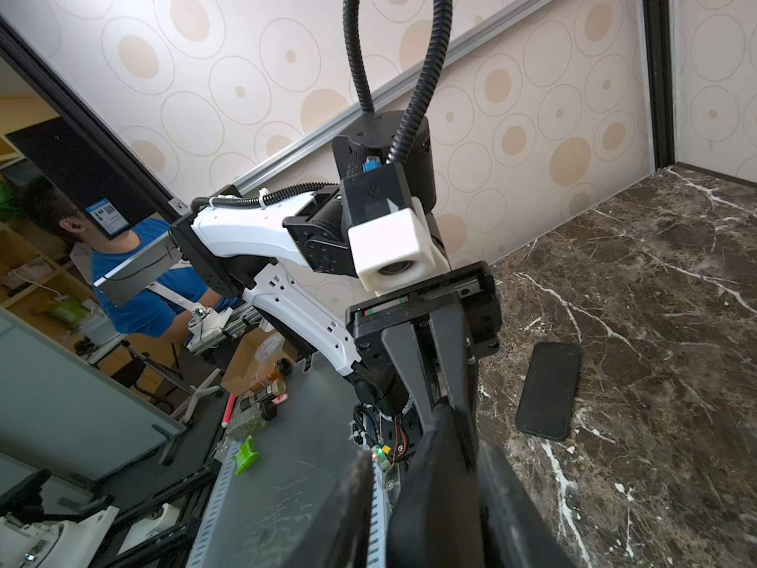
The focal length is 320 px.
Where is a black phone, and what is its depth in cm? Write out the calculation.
Pixel: (550, 383)
Edge pixels: (540, 436), (556, 342)
Size in pixels = √((556 − 540)² + (436 − 342)²) = 95 px
Actual size ≈ 14.6 cm
Depth = focal length × actual size ÷ size in pixels = 320 × 14.6 ÷ 95 = 49.2 cm
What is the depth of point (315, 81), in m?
0.60
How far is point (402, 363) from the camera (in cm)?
18.3
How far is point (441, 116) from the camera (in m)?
0.67
